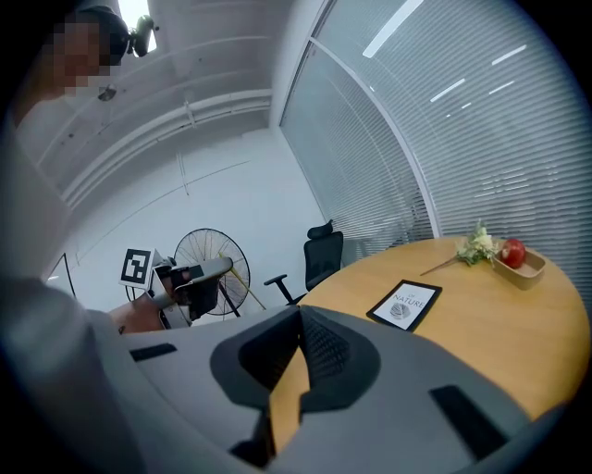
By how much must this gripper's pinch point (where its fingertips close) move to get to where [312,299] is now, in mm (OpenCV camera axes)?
(72, 244, 525)

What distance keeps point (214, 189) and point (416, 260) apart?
187.5 cm

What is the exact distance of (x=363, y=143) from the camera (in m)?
0.743

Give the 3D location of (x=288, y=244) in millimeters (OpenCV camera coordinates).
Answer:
(-115, 87, 1553)

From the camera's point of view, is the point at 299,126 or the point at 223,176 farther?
the point at 223,176

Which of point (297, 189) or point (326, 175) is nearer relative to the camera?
point (326, 175)

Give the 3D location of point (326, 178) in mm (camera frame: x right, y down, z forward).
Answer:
(263, -545, 1222)

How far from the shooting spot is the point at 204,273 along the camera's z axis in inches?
7.68

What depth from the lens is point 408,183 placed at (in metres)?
0.623

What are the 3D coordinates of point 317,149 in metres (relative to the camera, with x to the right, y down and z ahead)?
(0.174, -0.794, 1.141)

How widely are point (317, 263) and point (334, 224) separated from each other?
1.455 ft

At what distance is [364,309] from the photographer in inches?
16.14

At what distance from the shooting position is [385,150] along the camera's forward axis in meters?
0.650

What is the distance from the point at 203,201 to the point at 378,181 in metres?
1.716

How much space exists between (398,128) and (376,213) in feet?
1.847

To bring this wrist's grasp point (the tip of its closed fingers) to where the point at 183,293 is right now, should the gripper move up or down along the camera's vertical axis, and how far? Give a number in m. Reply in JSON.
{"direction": "down", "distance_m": 0.040}

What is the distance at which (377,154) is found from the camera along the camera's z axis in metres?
0.703

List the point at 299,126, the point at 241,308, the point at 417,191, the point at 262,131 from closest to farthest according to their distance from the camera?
the point at 417,191
the point at 299,126
the point at 241,308
the point at 262,131

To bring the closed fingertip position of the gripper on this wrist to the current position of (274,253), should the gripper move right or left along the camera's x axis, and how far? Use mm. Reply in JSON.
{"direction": "left", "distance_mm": 260}

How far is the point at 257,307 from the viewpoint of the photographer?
58.49 inches

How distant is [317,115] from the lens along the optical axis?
92.4cm

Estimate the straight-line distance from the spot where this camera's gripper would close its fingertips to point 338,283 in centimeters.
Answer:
62.5

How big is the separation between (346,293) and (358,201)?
739 millimetres

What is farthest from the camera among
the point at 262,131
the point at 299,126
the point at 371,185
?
the point at 262,131

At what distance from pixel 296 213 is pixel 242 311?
4.259 feet

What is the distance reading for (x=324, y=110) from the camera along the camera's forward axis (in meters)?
0.846

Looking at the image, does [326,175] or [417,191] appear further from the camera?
[326,175]
